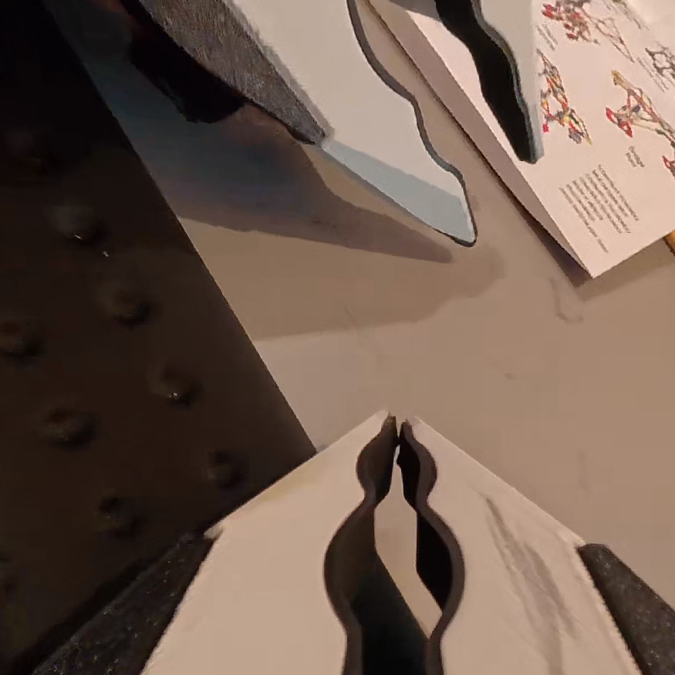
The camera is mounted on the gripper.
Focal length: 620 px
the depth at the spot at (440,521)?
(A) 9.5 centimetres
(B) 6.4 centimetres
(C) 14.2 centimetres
(A)
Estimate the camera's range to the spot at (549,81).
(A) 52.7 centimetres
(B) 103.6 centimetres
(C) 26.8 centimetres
(C)
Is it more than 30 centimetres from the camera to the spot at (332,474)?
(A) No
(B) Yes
(A)
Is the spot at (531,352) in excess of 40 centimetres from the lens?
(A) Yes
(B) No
(B)
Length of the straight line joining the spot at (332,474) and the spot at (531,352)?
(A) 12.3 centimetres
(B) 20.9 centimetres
(A)
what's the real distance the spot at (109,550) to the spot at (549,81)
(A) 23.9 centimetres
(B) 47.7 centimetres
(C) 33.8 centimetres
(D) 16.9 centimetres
(A)
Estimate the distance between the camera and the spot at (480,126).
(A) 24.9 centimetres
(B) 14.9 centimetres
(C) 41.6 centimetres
(A)
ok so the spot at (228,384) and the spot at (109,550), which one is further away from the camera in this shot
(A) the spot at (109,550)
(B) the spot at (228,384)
(B)
